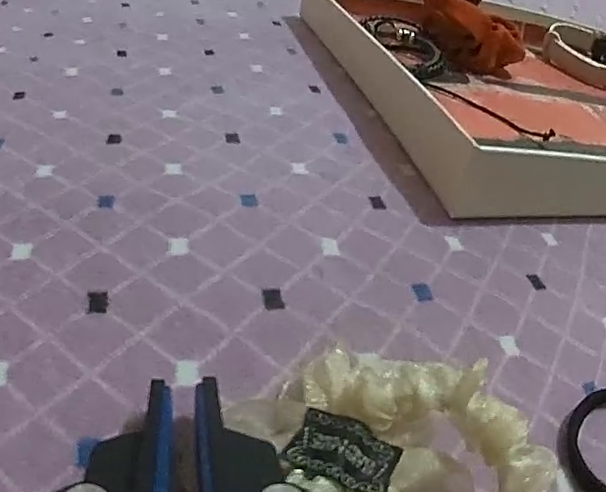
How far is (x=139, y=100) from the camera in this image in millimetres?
254

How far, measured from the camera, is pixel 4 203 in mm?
180

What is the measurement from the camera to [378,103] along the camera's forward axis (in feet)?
0.89

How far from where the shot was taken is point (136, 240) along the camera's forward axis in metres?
0.18

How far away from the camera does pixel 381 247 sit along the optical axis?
0.20 metres

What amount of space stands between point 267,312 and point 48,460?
0.08 metres

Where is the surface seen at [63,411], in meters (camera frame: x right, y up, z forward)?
(-0.060, -0.043, 0.123)

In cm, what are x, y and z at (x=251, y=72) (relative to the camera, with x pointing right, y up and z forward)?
(-2.7, 9.8, 29.5)

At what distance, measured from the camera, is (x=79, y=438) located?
0.12 metres

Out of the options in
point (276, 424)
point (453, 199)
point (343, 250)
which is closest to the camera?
point (276, 424)

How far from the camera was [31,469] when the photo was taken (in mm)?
109

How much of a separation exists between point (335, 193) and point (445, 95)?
0.446 ft

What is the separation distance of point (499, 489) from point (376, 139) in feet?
0.59

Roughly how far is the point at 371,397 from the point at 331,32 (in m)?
0.26

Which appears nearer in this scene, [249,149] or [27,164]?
[27,164]

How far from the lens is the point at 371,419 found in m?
0.12

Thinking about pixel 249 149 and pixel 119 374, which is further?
pixel 249 149

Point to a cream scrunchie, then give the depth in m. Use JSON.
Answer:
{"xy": [431, 459], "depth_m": 0.120}
